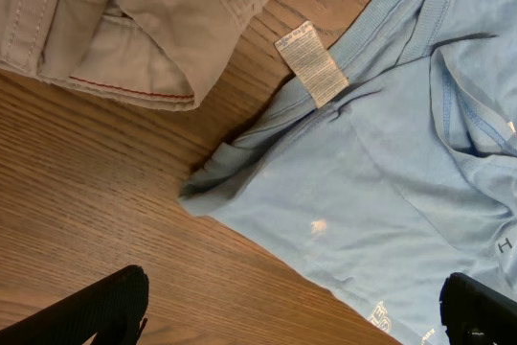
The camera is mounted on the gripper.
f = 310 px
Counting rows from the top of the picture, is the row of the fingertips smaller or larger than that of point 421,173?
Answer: The row number is larger for the fingertips.
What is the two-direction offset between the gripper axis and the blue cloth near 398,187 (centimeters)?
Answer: The sideways and vertical offset from the gripper's axis to the blue cloth near 398,187 is 8.0 centimeters right and 4.4 centimeters down.
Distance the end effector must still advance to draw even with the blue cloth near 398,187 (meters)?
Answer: 0.142 meters or so.
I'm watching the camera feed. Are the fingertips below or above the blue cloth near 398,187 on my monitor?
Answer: The fingertips appear below the blue cloth near 398,187 in the photo.
